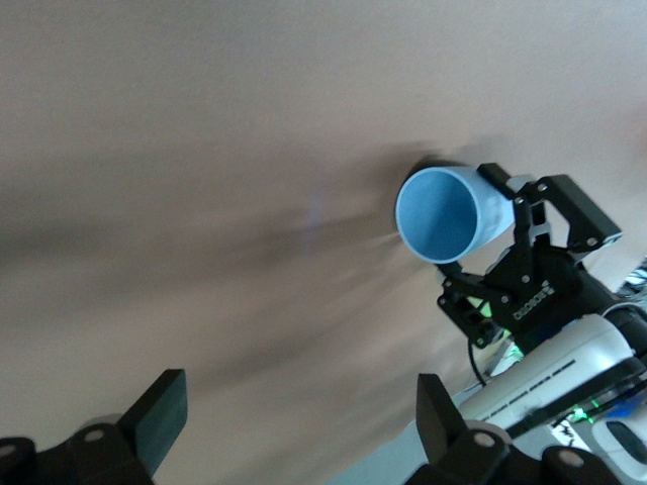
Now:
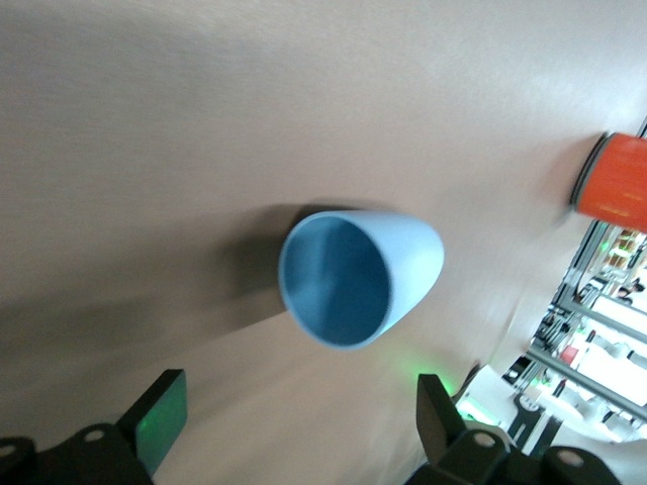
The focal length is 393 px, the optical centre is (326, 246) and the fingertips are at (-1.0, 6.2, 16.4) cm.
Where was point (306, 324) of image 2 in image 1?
[412, 245]
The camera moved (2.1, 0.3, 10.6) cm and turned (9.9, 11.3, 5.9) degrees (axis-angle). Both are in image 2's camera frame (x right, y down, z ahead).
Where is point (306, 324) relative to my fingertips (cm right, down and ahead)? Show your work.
Match in image 1: (412, 245)
Lens distortion: small
Corrected for the turn = (412, 245) rotated by (-9.9, -11.3, -5.9) degrees = (337, 308)
Shift in x = 337 − 306 = 31 px
Pixels from centre = 337 − 326 = 11 px
Depth = (focal length × move right − pixels from centre × move ahead) ÷ shift = (393 × 2.1 − 11 × 10.6) ÷ 31 = (825.3 − 116.6) ÷ 31 = 708.7 ÷ 31 = 22.9 cm
Right of the camera = (x − centre x) × depth ÷ focal length = (306 − 326) × 22.9 ÷ 393 = -1.2 cm
Down from the camera = (y − centre y) × depth ÷ focal length = (324 − 246) × 22.9 ÷ 393 = 4.5 cm
Offset = (right, down, depth) − fingertips = (-1.2, 4.5, 22.9) − (-1.0, 6.2, 16.4) = (-0.2, -1.7, 6.5) cm
Between the fingers? no
